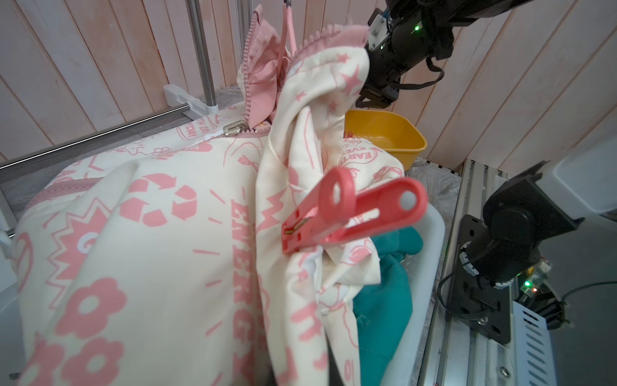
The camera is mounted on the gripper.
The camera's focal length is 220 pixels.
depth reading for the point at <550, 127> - 44 cm
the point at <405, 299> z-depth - 17 cm
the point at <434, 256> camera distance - 21 cm
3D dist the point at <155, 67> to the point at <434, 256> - 70 cm
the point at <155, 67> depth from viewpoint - 54 cm
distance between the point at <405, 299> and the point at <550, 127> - 54 cm
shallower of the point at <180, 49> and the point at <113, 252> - the point at <113, 252>
